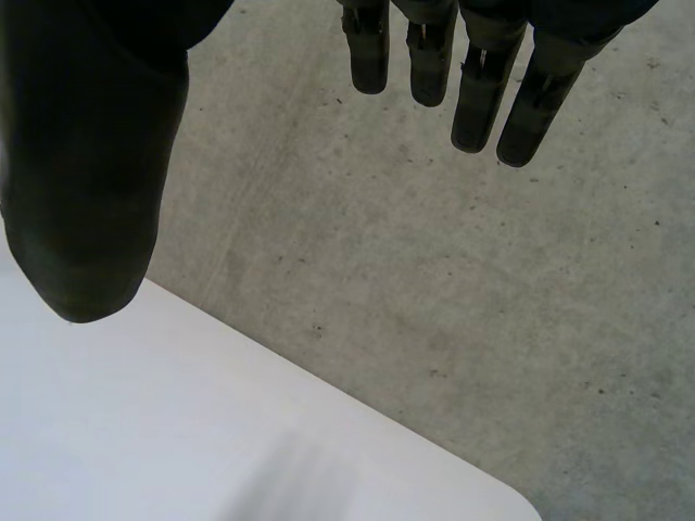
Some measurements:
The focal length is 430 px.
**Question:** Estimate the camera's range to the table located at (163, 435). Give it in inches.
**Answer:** 20.0

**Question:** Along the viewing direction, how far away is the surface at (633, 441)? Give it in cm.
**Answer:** 65.1

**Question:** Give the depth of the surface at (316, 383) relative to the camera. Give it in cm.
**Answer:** 71.4

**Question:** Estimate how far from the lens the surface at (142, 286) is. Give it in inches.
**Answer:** 29.3

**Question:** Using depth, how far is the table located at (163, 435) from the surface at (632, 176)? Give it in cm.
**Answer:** 71.9

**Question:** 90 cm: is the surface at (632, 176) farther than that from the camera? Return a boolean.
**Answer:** false

